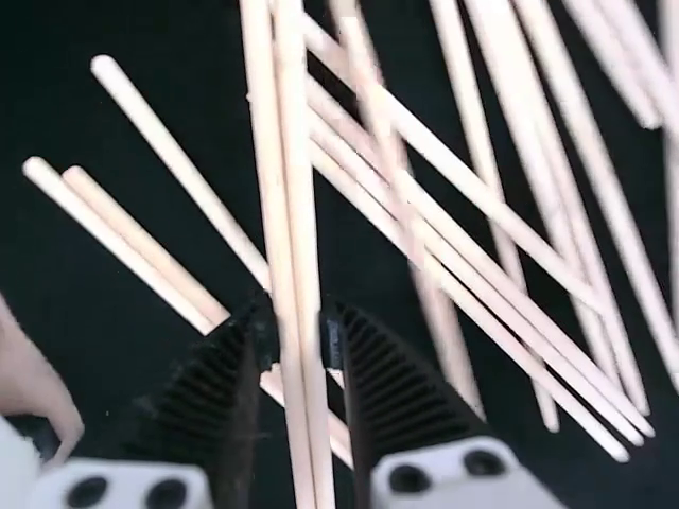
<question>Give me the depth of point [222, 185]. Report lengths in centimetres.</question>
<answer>About 14.1 cm</answer>
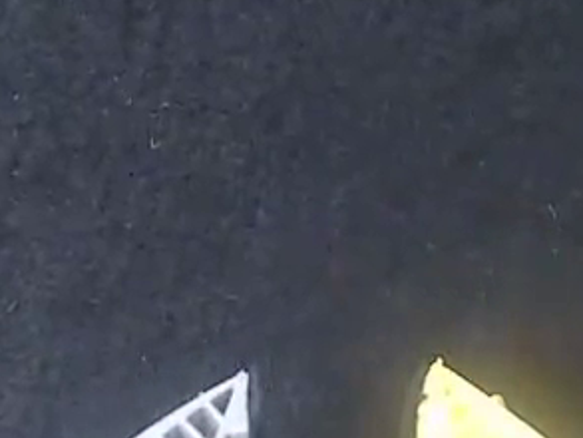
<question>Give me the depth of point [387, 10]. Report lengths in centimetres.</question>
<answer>About 19.6 cm</answer>
